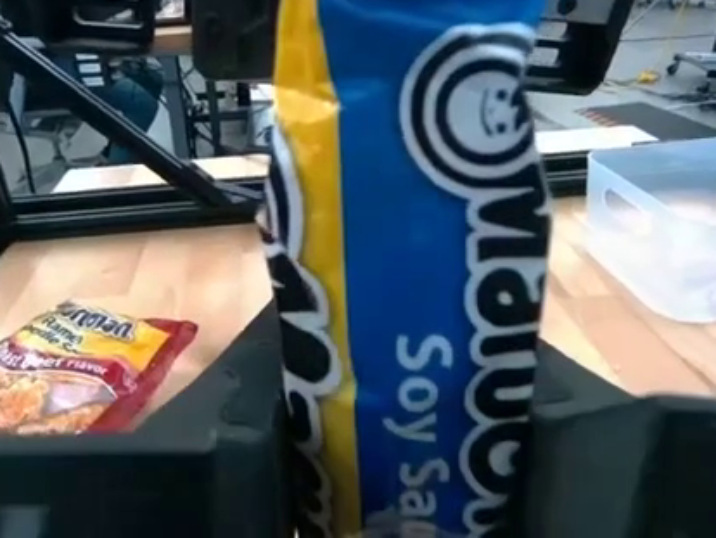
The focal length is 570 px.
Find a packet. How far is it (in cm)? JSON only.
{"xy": [409, 198], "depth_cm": 6.0}
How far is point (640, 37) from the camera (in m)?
4.36
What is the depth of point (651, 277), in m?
0.40
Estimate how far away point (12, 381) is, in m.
0.31
